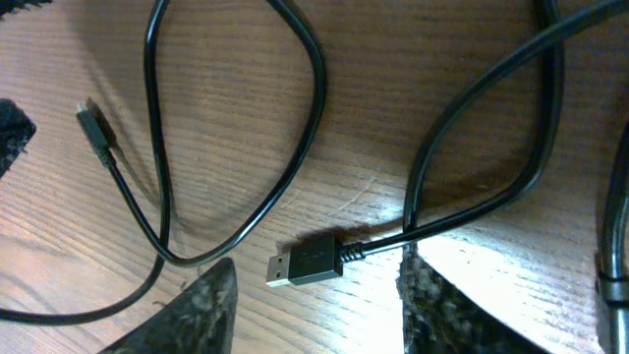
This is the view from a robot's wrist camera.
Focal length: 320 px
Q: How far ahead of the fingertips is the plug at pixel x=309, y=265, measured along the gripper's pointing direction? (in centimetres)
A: Roughly 2.7 centimetres ahead of the tips.
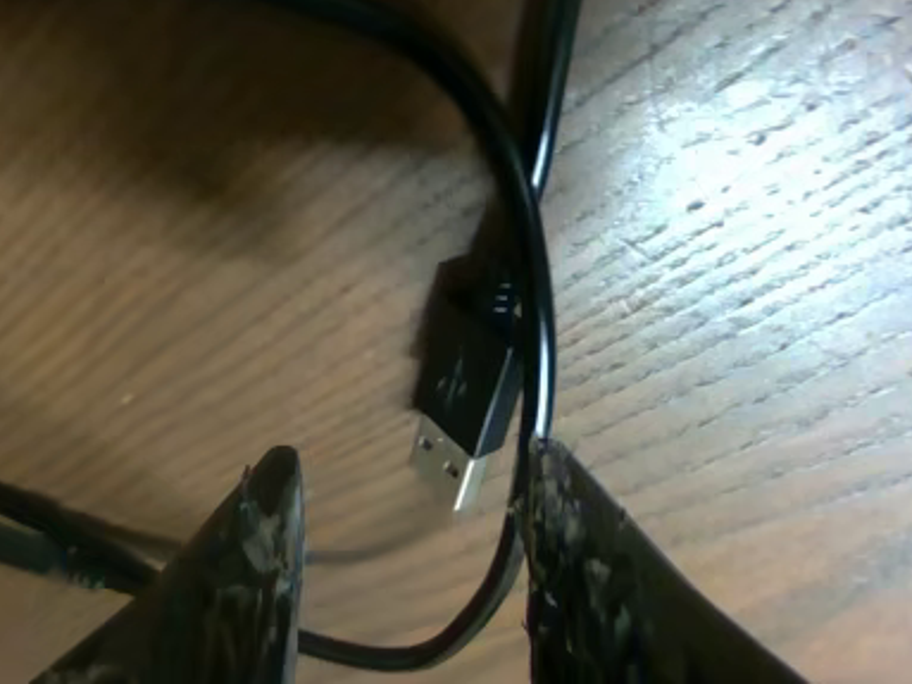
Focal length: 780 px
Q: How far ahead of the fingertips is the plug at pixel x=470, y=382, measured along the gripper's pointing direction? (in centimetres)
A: Roughly 2.2 centimetres ahead of the tips.
